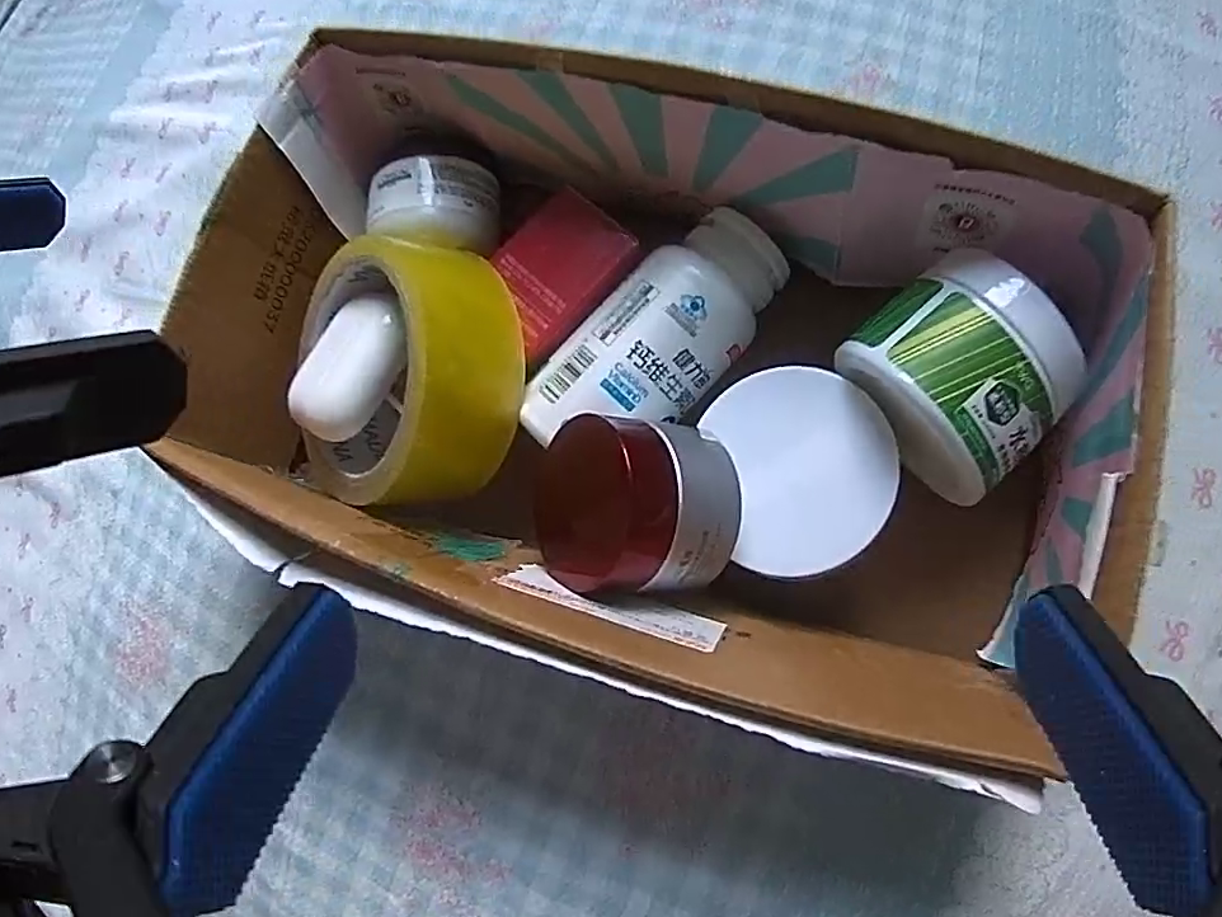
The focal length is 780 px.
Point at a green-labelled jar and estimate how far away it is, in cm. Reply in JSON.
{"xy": [972, 368], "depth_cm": 21.6}
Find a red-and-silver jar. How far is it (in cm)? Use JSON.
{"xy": [634, 506], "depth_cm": 21.3}
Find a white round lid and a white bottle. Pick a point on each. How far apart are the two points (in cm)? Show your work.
White round lid: at (807, 475), depth ≈ 24.1 cm
White bottle: at (656, 330), depth ≈ 25.8 cm
Offset in the image plane ≈ 6.6 cm
Depth offset = 25.8 - 24.1 = 1.7 cm
Straight-line distance = √(offset in the image plane² + depth offset²) = √(6.6² + 1.7²) = 6.8 cm
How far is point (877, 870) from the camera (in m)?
0.23
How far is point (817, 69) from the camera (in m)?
0.33
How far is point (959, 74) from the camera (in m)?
0.32
